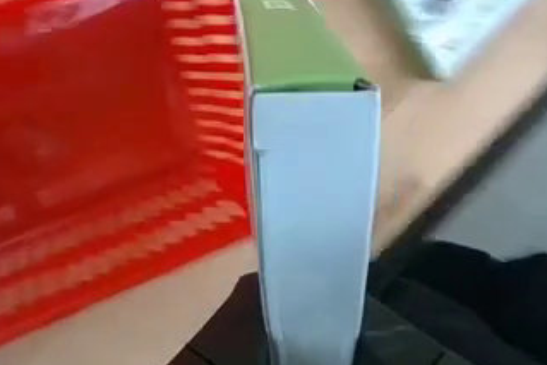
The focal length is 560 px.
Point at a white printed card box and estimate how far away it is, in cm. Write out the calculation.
Pixel: (307, 184)
Endpoints: (257, 241), (370, 235)
Span in pixels = sqrt((370 - 257)^2 + (241 - 235)^2) = 113 px
True span ≈ 1.4 cm
Distance from the camera = focal length * true span / span in pixels = 560 * 1.4 / 113 = 6.9 cm
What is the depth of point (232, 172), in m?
0.243
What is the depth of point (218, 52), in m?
0.221
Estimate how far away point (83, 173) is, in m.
0.239
